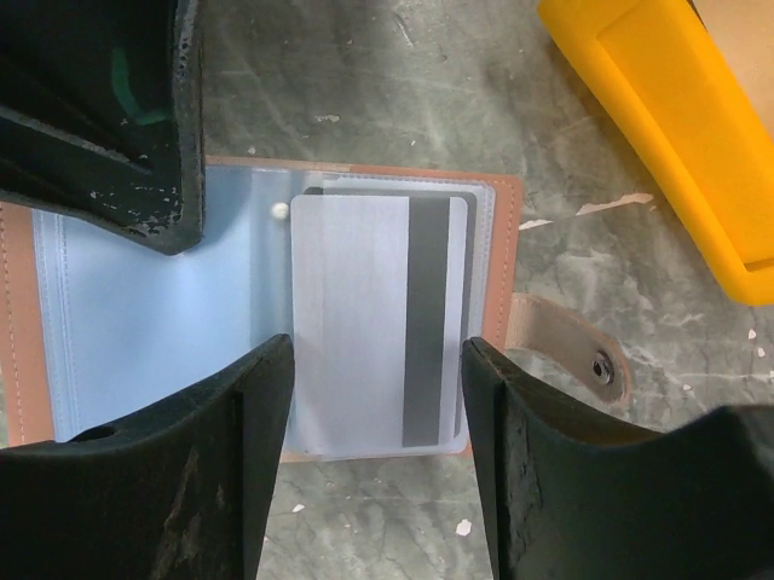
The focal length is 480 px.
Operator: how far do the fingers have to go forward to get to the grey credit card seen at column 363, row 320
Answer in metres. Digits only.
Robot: 0.006
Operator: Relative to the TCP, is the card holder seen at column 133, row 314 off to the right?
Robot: no
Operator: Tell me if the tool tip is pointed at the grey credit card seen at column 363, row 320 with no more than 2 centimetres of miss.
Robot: yes
